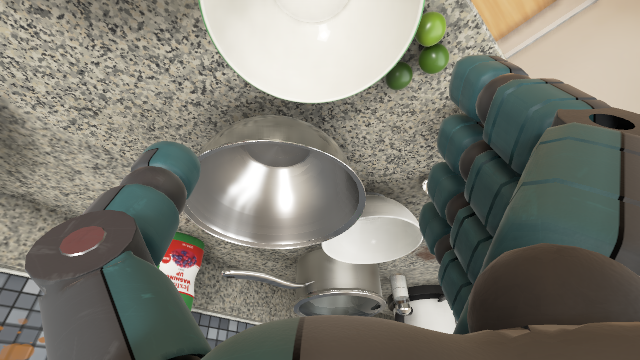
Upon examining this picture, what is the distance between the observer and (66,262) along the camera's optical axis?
0.322 ft

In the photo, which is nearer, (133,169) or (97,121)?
(133,169)

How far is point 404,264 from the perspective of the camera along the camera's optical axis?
0.710m

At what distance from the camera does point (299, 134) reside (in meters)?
0.298

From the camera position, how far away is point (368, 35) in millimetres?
268

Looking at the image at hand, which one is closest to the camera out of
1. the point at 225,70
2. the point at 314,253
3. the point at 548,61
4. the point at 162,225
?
the point at 162,225

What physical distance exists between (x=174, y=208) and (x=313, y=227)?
297 mm

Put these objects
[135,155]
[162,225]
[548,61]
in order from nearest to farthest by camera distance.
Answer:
[162,225]
[135,155]
[548,61]

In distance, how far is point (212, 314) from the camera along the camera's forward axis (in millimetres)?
619

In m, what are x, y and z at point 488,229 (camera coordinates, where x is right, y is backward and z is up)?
(0.064, -0.123, -0.019)

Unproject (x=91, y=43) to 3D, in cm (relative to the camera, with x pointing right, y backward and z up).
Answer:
(-21.2, -29.9, 12.6)

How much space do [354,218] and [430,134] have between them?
0.469 ft

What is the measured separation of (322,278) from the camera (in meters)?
0.585

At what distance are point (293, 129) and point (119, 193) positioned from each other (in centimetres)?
19.0

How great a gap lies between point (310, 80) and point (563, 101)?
21.3 centimetres

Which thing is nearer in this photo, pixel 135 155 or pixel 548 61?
pixel 135 155

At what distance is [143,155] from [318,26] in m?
0.193

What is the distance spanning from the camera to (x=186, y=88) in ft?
1.117

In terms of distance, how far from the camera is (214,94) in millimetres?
347

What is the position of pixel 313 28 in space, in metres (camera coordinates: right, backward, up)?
(-0.006, -0.281, 0.132)

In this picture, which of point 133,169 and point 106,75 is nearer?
point 133,169

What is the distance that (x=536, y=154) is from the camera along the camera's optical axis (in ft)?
0.245

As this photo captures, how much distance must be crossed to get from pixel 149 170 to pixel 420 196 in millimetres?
434
